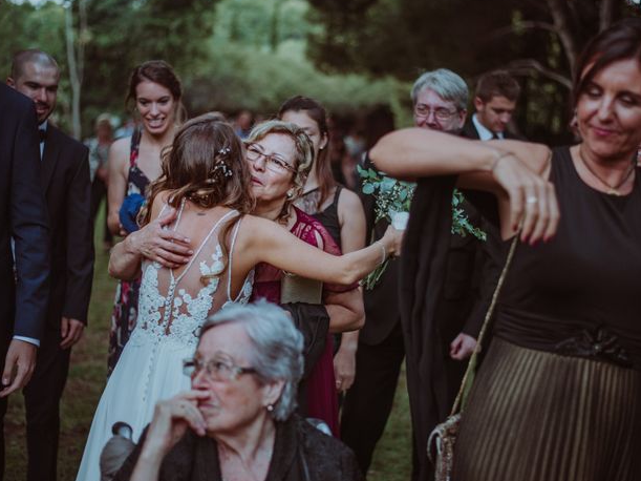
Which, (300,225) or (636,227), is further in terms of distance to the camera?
(300,225)

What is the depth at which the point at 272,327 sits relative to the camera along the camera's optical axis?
2584 mm

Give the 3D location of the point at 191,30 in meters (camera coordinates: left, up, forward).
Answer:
(4.50, 7.30, 29.36)

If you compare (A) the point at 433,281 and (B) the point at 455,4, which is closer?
(A) the point at 433,281

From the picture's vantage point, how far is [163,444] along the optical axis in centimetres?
251

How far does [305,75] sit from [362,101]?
5.20 m

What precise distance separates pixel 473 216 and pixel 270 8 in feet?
192

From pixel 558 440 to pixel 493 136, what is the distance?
3788 millimetres

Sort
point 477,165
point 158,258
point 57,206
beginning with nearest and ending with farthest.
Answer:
1. point 477,165
2. point 158,258
3. point 57,206

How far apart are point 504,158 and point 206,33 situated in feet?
96.4

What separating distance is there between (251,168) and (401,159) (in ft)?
4.64

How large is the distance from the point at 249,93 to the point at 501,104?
38.2 meters

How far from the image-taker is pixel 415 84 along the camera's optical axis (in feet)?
16.9

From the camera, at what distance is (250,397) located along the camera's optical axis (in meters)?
2.55

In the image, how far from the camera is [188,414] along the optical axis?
2493 millimetres

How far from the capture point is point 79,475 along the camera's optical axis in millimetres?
3364

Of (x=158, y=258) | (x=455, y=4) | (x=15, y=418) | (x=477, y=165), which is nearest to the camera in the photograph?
(x=477, y=165)

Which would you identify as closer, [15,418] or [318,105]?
[318,105]

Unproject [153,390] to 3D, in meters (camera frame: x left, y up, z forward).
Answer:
(0.64, -0.57, 3.22)

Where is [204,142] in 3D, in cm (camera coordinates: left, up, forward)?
(46, 39, 332)

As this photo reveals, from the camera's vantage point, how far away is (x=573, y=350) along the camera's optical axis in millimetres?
2343

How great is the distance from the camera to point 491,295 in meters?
4.35

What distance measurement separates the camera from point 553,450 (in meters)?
2.36
